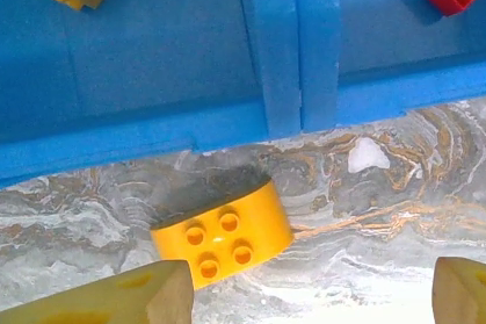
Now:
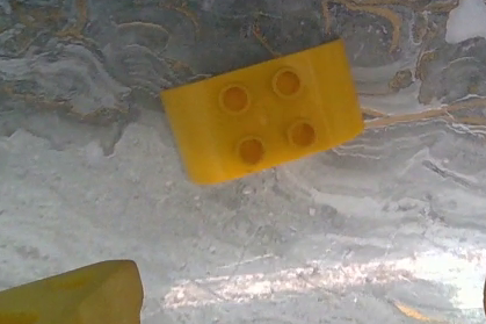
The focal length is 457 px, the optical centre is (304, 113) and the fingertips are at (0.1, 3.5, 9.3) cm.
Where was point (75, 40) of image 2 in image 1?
[91, 198]
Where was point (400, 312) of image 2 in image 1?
out of view
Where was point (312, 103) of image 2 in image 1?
[253, 229]
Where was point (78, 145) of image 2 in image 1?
[96, 268]
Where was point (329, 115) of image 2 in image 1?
[266, 235]
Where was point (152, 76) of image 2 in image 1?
[144, 217]
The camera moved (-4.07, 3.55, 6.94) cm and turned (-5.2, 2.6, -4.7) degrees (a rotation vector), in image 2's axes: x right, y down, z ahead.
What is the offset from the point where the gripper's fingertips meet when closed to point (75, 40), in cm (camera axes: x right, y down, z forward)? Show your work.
In image 1: (91, 198)
Lens distortion: small
With the camera's turn undone = (91, 198) rotated by (5.2, -2.6, 4.7) degrees = (63, 138)
Shift in y = 138 - 40 = 98 px
Pixels from centre = 138 - 113 = 25 px
Depth = (focal length × move down - pixels from centre × move ahead) / shift = (457 × 3.55 - 25 × 6.94) / 98 = (1622.35 - 173.5) / 98 = 1448.85 / 98 = 14.8 cm
Right of the camera = (x - centre x) × depth / focal length = (75 - 304) × 14.8 / 457 = -7.4 cm
Down from the camera = (y - centre y) × depth / focal length = (40 - 113) × 14.8 / 457 = -2.4 cm
From the fingertips = (right, down, depth) - fingertips = (-7.4, -2.4, 14.8) - (0.1, 3.5, 9.3) = (-7.5, -5.9, 5.5) cm
Between the fingers? no
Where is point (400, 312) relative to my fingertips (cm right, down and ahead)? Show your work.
In image 1: out of view, so can't triangulate
Depth by eye ≈ 17.5 cm
Right of the camera = (x - centre x) × depth / focal length = (400 - 304) × 17.5 / 457 = 3.7 cm
Down from the camera = (y - centre y) × depth / focal length = (312 - 113) × 17.5 / 457 = 7.6 cm
From the fingertips = (right, down, depth) - fingertips = (3.7, 7.6, 17.5) - (0.1, 3.5, 9.3) = (3.6, 4.1, 8.2) cm
Between the fingers? no
